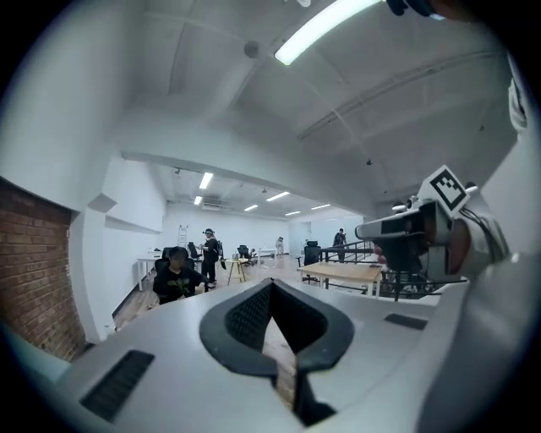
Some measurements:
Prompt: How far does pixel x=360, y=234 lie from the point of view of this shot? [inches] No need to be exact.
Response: 7 in

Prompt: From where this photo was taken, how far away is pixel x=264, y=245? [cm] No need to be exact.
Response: 663 cm

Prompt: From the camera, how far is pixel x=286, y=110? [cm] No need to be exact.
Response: 190 cm

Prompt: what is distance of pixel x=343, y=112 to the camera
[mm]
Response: 1794 mm

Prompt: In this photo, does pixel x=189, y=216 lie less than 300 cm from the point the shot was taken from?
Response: no

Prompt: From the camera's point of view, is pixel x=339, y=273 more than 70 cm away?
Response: yes

